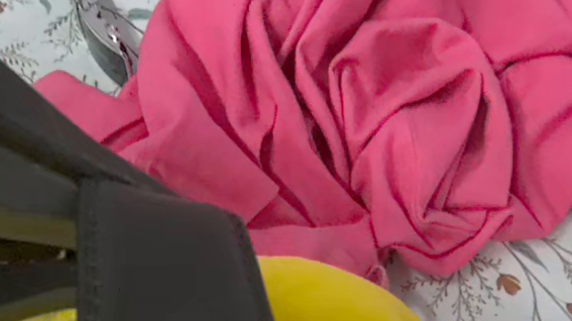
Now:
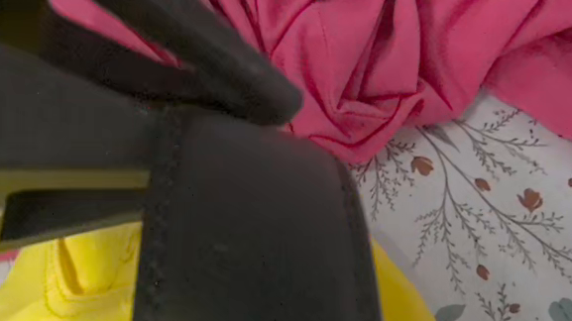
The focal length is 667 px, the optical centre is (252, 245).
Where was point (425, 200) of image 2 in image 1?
out of view
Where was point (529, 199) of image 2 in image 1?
out of view
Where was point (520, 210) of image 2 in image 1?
out of view
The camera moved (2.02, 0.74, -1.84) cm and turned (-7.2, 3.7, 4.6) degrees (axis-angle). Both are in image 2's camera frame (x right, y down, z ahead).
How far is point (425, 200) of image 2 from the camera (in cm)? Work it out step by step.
Same point in image 1: out of view, so can't triangulate
Depth by eye ≈ 44.9 cm
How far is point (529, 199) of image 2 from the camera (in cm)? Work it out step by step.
Same point in image 1: out of view, so can't triangulate
Depth by eye ≈ 45.1 cm
